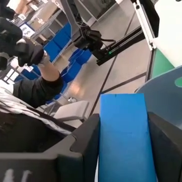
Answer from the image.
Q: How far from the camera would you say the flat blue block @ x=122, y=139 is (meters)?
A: around 0.090 meters
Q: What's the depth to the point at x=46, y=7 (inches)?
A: around 122.9 inches
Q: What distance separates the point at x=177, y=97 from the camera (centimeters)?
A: around 19.5 centimeters
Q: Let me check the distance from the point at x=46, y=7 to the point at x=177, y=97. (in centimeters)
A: around 344.4 centimeters
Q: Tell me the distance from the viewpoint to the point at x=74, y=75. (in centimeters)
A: around 289.9 centimeters
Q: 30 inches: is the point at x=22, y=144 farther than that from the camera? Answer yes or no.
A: no
